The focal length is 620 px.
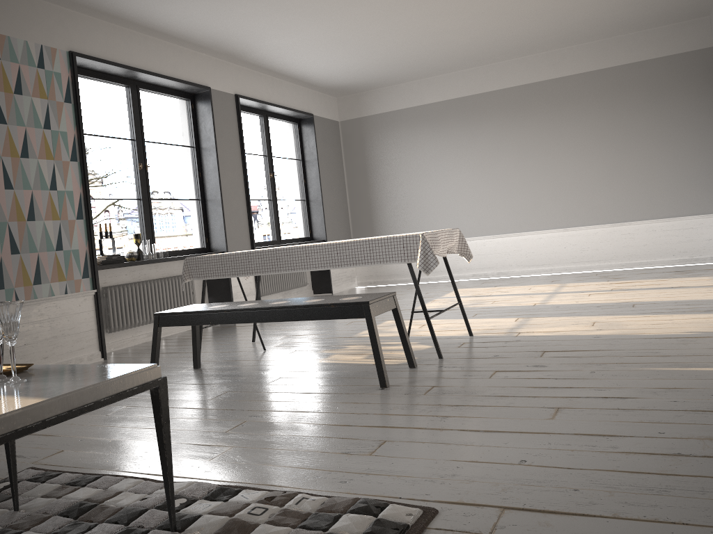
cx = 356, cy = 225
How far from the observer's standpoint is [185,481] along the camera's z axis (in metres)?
2.22

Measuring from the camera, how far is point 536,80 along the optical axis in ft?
27.6

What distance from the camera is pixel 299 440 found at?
254 cm

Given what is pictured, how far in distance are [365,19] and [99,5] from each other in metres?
2.51

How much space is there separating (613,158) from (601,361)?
5374 millimetres

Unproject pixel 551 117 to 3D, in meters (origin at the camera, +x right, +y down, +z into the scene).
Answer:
(2.63, -1.45, 8.33)

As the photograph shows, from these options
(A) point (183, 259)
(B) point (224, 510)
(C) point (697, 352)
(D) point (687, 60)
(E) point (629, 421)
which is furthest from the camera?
(D) point (687, 60)

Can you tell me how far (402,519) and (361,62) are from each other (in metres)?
6.83

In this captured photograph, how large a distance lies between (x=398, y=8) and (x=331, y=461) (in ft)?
16.1

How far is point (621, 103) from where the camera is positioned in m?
7.95

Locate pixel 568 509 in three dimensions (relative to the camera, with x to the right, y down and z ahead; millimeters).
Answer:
(583, 783, 1695)

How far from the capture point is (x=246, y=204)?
7261 mm

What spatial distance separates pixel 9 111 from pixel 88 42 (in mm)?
1089

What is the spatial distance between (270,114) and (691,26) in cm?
542

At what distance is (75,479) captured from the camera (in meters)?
2.31

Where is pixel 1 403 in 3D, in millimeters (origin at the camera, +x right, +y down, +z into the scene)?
(-851, 428, 1474)

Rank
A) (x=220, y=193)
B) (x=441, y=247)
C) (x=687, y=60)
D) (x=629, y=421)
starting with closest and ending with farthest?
(x=629, y=421) < (x=441, y=247) < (x=220, y=193) < (x=687, y=60)

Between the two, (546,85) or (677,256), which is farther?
(546,85)

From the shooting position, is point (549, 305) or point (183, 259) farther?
point (183, 259)

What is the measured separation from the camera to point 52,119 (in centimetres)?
500

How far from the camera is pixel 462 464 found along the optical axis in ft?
6.89

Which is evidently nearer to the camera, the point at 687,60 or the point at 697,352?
the point at 697,352

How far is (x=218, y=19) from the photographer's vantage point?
5853 mm
